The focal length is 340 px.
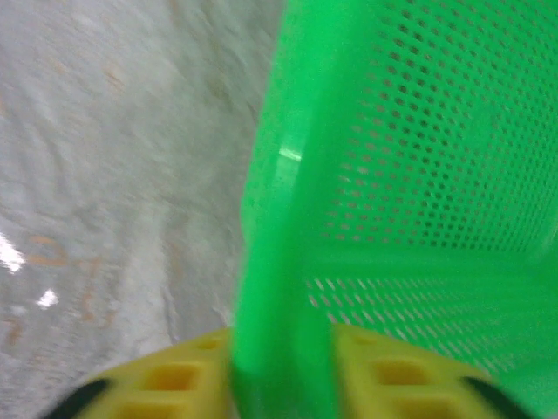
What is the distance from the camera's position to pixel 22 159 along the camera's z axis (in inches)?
5.84

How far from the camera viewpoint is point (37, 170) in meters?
0.152

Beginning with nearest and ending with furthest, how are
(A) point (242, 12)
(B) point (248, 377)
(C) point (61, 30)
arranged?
(B) point (248, 377), (C) point (61, 30), (A) point (242, 12)

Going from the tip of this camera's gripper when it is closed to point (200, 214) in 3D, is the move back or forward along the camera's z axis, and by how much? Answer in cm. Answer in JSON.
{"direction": "forward", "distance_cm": 9.2}

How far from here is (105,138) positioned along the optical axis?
15.9 centimetres

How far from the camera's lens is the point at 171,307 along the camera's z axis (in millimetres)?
191

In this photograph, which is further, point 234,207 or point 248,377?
point 234,207

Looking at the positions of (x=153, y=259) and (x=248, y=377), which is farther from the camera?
(x=153, y=259)

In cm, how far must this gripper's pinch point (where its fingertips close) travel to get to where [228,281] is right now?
11.3

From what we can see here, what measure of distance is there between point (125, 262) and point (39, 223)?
0.140ft

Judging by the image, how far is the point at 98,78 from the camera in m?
0.153

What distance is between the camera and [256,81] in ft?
0.593

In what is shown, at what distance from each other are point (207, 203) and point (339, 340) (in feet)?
0.407

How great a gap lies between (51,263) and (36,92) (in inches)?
3.07

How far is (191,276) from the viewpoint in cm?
19.1

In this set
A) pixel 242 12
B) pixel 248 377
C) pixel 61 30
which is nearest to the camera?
pixel 248 377

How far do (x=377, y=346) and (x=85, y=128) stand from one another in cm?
15.2

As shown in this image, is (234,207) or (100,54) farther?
(234,207)

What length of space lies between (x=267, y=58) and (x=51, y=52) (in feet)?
0.323

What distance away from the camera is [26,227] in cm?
15.5

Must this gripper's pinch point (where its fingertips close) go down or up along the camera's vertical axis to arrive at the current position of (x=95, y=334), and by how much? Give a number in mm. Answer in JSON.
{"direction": "down", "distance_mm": 30}

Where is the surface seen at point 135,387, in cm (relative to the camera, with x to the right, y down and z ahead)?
(-2.6, 3.2, 6.1)

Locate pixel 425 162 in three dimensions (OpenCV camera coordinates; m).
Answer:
(0.076, -0.024, 0.176)

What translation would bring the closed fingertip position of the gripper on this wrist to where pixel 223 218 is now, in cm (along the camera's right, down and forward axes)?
(-3.3, -3.1, 9.8)

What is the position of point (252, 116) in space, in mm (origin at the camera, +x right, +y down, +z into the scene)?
(-15, -50, 184)

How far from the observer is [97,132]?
0.157 metres
